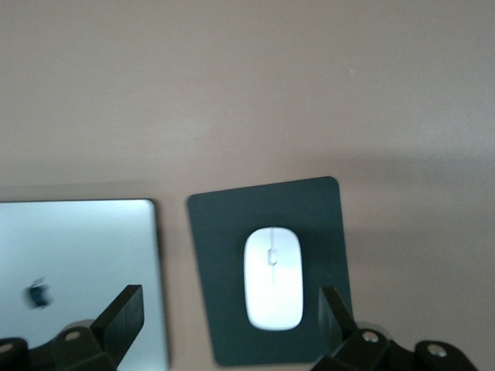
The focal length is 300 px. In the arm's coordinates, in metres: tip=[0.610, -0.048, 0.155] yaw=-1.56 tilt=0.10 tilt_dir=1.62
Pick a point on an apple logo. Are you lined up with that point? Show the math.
Apple logo: pixel (36, 291)
Going straight down, the gripper lands at: (254, 235)
Error right in the picture: about -0.257 m
Error up in the picture: about -0.068 m
Picture right, in the arm's axes = (cos(yaw), sin(yaw)) = (cos(-1.56), sin(-1.56)) = (0.011, -1.000)
Picture up, in the arm's axes = (-sin(yaw), cos(yaw)) = (1.000, 0.011)
Move = error right * picture right + error up * picture up = -0.257 * (0.011, -1.000) + (-0.068) * (1.000, 0.011) = (-0.071, 0.256) m
Target = tip + move = (0.610, -0.048) + (-0.071, 0.256) = (0.539, 0.208) m
Distance to move = sqrt((-0.071)^2 + 0.256^2) = 0.266 m
Lined up (within 0.02 m)? 0.266 >= 0.02, so no
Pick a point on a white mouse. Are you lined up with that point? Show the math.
White mouse: pixel (272, 250)
Going straight down, the gripper lands at: (254, 235)
Error right in the picture: about 0.019 m
Error up in the picture: about -0.015 m
Picture right, in the arm's axes = (cos(yaw), sin(yaw)) = (cos(-1.56), sin(-1.56)) = (0.011, -1.000)
Picture up, in the arm's axes = (-sin(yaw), cos(yaw)) = (1.000, 0.011)
Move = error right * picture right + error up * picture up = 0.019 * (0.011, -1.000) + (-0.015) * (1.000, 0.011) = (-0.015, -0.019) m
Target = tip + move = (0.610, -0.048) + (-0.015, -0.019) = (0.595, -0.067) m
Distance to move = sqrt((-0.015)^2 + (-0.019)^2) = 0.024 m
Lined up (within 0.02 m)? 0.024 >= 0.02, so no
